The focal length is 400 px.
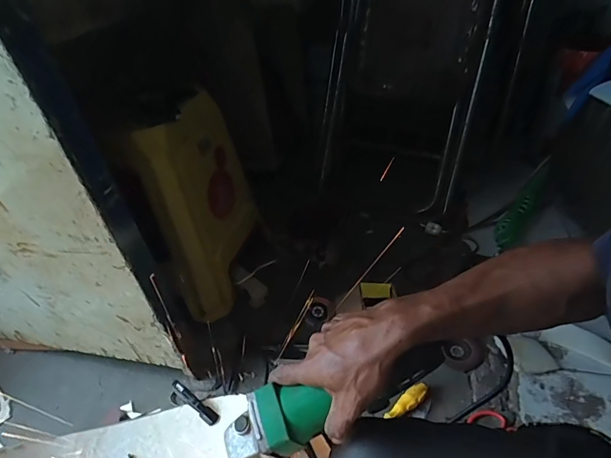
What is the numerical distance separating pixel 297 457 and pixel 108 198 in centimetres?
43.2

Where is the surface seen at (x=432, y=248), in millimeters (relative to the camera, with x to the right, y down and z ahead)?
(357, 54, 1117)

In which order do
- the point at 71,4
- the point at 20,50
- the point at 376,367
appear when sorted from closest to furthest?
the point at 376,367
the point at 20,50
the point at 71,4

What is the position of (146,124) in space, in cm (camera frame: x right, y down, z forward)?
(-29.7, -19.5, 74.3)

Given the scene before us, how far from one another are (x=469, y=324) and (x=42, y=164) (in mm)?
553

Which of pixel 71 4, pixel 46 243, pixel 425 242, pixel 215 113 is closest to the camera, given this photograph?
pixel 71 4

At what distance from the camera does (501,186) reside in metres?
1.340

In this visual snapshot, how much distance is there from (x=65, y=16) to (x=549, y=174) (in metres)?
1.295

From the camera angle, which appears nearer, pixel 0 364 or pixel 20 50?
pixel 20 50

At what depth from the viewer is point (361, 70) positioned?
1125 millimetres

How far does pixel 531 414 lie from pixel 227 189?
2.517 ft

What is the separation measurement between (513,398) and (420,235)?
0.499 metres

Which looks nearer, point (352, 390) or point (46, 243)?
point (352, 390)

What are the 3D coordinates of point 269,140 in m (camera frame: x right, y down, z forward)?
(-0.116, -0.283, 1.273)

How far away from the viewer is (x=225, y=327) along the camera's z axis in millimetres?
907

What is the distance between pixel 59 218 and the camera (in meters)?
0.595

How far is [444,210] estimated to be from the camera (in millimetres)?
1151

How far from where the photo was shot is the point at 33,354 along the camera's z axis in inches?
36.61

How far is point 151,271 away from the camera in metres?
0.680

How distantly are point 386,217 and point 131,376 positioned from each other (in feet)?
2.661

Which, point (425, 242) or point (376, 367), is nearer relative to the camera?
point (376, 367)

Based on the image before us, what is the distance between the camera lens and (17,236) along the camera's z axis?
25.54 inches

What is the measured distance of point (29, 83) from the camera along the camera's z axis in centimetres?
45.7
